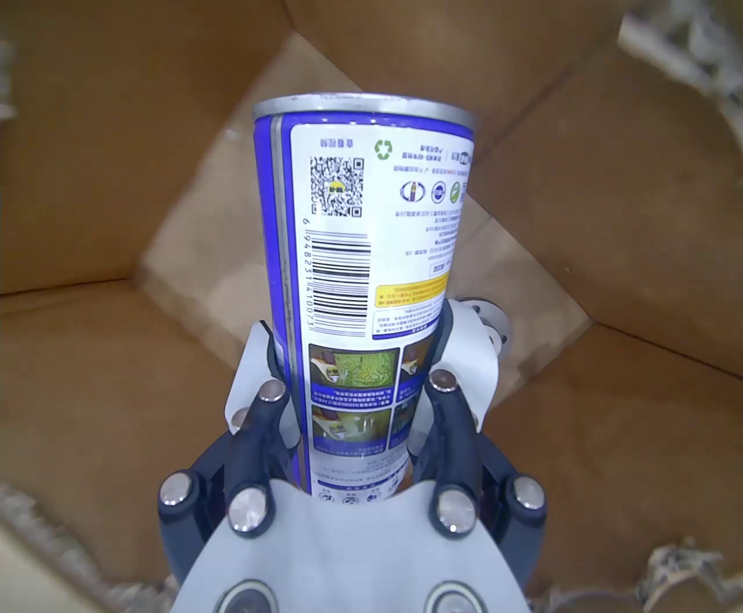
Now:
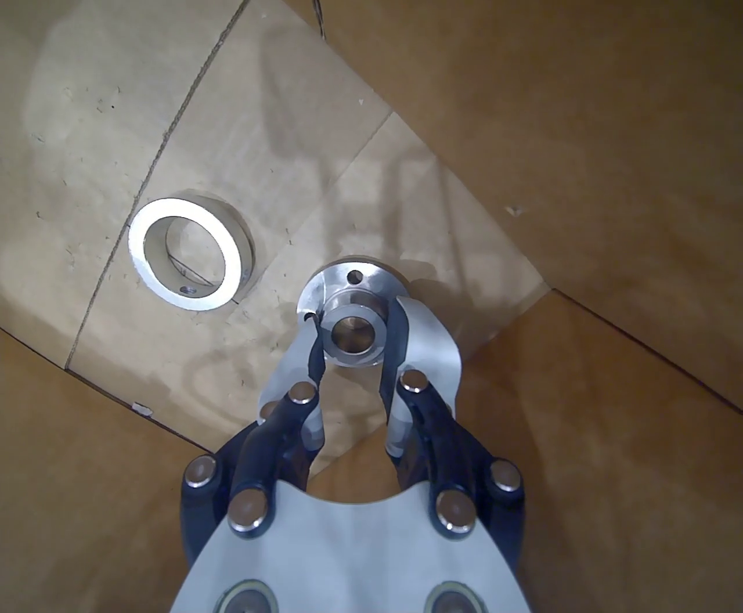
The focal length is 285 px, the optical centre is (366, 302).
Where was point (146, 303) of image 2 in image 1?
hidden
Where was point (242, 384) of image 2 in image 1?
hidden
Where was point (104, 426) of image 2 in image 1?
hidden
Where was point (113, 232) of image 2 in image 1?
hidden
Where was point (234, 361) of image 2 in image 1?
hidden
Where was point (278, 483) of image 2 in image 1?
on the gripper
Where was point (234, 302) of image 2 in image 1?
hidden
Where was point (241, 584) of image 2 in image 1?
on the gripper
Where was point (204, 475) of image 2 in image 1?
on the gripper
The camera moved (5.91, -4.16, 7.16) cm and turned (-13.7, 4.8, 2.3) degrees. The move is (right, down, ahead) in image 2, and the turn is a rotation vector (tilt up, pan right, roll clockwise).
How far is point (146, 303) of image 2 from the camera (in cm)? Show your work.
Match in image 1: hidden, so can't triangulate
Depth by eye: about 15.0 cm
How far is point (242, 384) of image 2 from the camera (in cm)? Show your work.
Match in image 1: hidden, so can't triangulate
Depth by eye: about 17.5 cm
